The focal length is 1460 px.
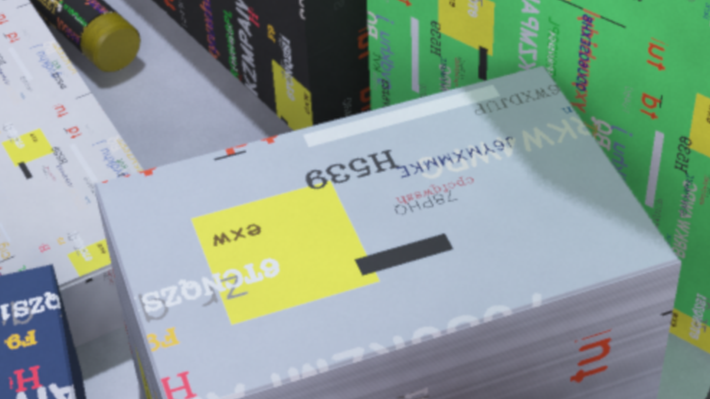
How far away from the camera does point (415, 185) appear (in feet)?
1.12

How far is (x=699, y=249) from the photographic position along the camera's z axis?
378 mm

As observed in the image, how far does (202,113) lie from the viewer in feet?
1.57

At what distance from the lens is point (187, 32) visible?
50.6 centimetres

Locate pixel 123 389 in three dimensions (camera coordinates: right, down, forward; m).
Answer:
(-0.063, 0.052, 0.400)

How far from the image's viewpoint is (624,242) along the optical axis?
32.7cm

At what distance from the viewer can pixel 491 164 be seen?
34.6 cm

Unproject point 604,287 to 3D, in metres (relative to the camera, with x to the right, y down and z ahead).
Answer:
(0.055, 0.019, 0.320)

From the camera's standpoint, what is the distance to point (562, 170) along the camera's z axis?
0.34m

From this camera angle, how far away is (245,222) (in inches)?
13.23

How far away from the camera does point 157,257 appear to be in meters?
0.33

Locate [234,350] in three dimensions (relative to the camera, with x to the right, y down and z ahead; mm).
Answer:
(-25, 32, 310)
